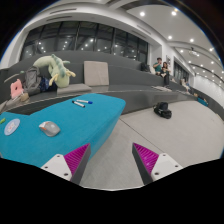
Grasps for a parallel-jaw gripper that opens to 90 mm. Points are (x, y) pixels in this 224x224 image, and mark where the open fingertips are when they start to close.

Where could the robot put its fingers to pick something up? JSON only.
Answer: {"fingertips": [[46, 136], [59, 126]]}

